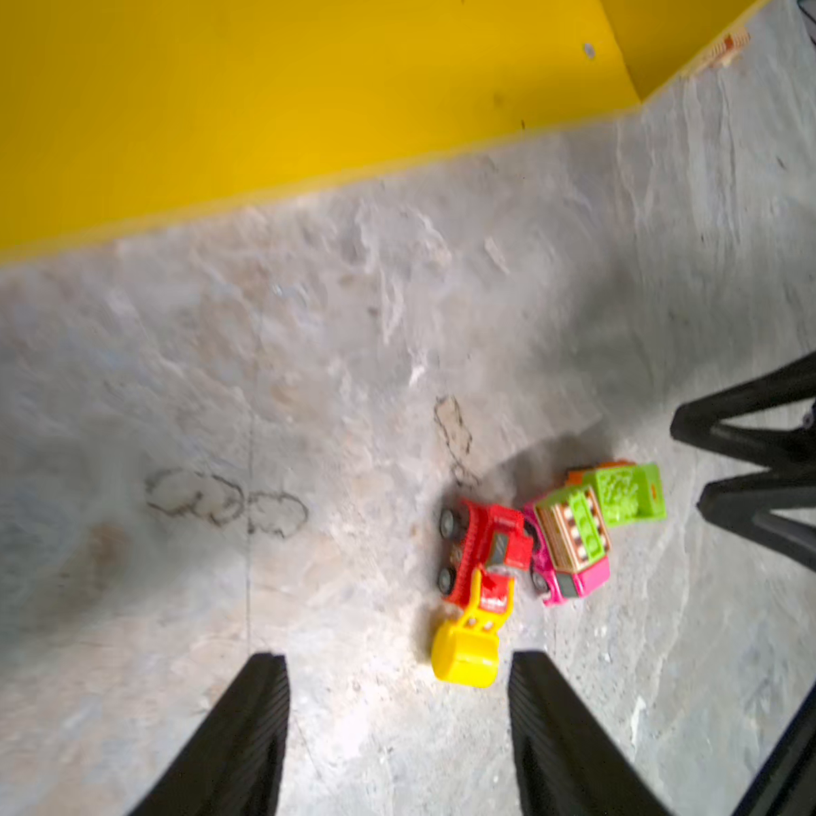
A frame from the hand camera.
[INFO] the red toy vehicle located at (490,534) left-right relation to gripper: right
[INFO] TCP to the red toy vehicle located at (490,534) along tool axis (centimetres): 8.4
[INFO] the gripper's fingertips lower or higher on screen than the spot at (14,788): higher
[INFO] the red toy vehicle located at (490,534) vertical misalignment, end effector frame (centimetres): down 3.7
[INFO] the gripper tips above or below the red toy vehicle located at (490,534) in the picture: below
